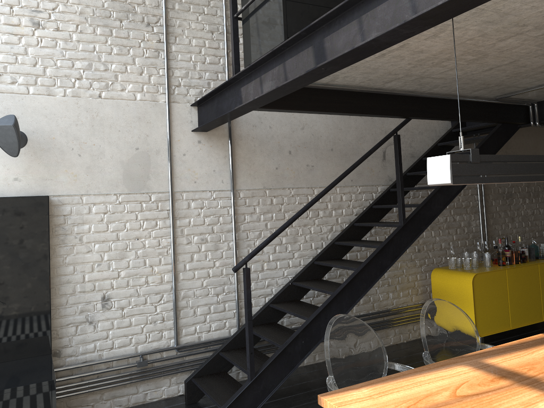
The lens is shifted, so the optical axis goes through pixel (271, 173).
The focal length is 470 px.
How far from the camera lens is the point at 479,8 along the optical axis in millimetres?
2278

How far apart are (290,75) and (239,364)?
2.23 m

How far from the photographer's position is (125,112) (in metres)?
3.95

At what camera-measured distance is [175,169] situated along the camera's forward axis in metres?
4.11

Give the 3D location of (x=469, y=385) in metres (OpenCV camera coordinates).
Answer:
(0.88, 0.94, 2.09)

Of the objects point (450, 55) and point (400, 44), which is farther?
point (450, 55)

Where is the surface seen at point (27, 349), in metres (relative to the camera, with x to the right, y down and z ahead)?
(-1.77, 1.28, 3.41)

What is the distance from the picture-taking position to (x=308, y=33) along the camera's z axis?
8.28ft

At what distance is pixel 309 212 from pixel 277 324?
1.15 meters

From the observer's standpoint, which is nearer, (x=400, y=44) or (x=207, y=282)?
(x=400, y=44)

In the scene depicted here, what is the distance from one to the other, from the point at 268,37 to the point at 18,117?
6.66ft

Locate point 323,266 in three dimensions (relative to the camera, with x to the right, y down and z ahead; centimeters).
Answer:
(49, 89, 447)

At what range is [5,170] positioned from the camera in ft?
11.5

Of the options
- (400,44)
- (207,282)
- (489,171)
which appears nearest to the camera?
(489,171)

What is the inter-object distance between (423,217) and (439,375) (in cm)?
210

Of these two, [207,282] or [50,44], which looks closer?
[50,44]

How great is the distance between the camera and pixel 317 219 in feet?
15.6

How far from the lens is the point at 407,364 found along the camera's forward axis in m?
4.46

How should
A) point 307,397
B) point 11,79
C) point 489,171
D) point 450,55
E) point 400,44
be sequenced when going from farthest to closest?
point 307,397 > point 11,79 > point 450,55 > point 400,44 > point 489,171

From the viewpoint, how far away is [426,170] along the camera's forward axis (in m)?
5.17

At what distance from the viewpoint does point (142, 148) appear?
3.99 m

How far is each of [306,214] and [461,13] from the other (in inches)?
123

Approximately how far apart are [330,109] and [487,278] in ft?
8.79
